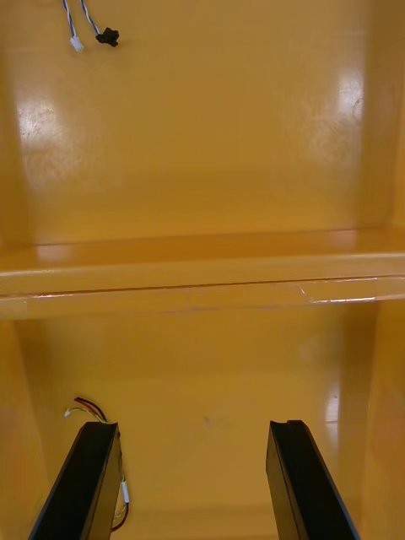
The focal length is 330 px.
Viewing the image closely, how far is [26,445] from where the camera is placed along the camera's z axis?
0.29 metres

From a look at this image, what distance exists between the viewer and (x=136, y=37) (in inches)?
8.78

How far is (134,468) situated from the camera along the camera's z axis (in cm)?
31.1

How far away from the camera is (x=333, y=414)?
0.30 meters

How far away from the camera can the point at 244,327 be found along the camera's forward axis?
0.913ft

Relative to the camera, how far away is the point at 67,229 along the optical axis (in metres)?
0.26

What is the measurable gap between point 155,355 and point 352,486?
0.23 m

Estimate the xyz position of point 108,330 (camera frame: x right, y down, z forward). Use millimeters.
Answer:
(-72, 50, 277)

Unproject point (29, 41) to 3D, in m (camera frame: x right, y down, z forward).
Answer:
(-0.112, -0.154, 0.223)

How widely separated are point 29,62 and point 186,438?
1.065 ft

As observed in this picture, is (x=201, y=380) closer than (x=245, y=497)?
Yes

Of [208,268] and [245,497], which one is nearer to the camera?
[208,268]

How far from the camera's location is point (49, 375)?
28.6 cm

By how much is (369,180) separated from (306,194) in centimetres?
4.8

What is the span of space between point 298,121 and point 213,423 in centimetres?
26.0

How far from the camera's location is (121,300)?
0.667 ft

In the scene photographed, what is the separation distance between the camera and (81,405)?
29.3cm

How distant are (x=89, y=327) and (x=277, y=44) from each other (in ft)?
0.83

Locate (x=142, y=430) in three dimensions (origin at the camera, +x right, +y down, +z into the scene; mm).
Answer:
(-48, 146, 301)

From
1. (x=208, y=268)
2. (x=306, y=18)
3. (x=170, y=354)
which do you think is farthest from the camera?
(x=170, y=354)

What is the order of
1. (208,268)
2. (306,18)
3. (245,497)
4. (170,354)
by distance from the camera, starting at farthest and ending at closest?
(245,497) > (170,354) > (306,18) > (208,268)

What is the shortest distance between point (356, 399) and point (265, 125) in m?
0.25

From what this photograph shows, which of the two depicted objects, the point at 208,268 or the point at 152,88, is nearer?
the point at 208,268
